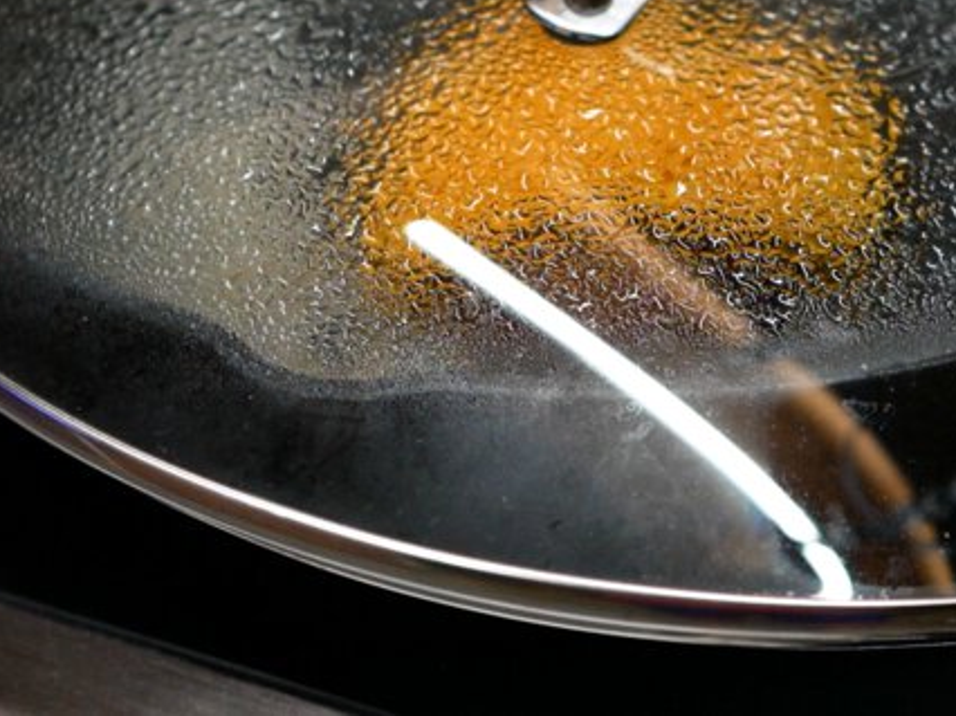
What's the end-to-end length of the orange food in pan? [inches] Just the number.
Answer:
3.5
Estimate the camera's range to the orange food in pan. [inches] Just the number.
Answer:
21.2
